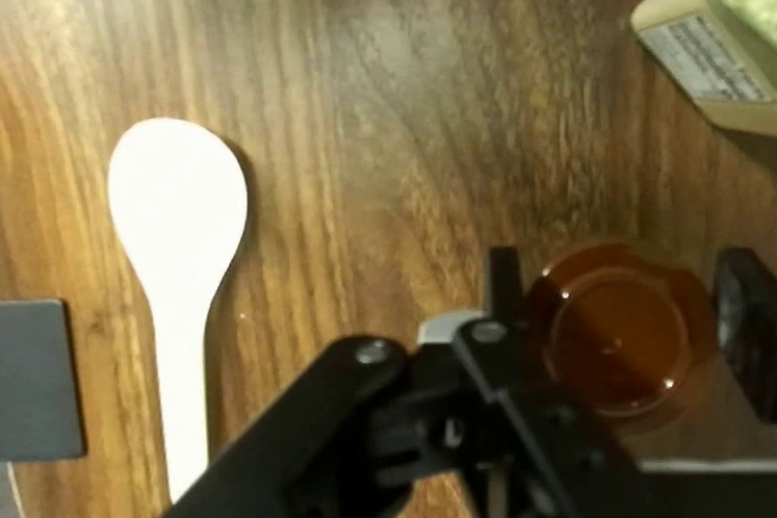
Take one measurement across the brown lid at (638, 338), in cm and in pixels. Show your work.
True span ~ 3.6 cm
Endpoints: (558, 262), (683, 381)
Span in the image = sqrt((683 - 558)**2 + (381 - 262)**2) = 173 px
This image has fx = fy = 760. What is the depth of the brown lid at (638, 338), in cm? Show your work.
Distance = focal length * true span / span in the image = 760 * 3.6 / 173 = 15.8 cm
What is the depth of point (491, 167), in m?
0.22
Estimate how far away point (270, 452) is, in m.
0.10
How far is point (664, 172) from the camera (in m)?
0.22
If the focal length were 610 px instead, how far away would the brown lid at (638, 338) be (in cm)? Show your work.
Distance = focal length * true span / span in the image = 610 * 3.6 / 173 = 12.7 cm
